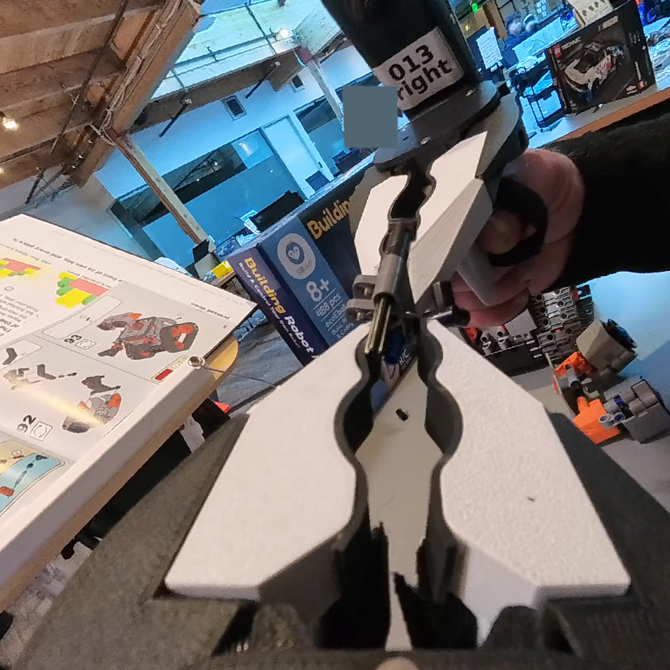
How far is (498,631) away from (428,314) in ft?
0.391

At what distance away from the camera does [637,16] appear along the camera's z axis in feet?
4.628

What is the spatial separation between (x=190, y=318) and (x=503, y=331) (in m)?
0.295

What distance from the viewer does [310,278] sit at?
0.490 meters

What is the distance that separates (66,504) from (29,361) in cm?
13.7

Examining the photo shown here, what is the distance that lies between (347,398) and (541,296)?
344mm

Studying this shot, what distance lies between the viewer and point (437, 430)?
0.102 meters

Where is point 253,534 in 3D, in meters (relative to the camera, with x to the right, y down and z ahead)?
(-0.012, 0.031, 0.070)

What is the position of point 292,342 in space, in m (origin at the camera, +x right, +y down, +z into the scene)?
(-0.042, 0.010, 0.515)

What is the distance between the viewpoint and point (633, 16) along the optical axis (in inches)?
55.57

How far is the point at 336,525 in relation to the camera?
70 millimetres

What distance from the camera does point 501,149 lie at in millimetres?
184

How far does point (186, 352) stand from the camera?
16.82 inches

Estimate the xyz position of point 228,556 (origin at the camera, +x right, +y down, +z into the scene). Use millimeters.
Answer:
(-15, 33, 68)

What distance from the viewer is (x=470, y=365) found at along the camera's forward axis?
0.345 ft

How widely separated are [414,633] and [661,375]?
0.252 metres

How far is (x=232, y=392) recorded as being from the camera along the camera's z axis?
12.306 feet
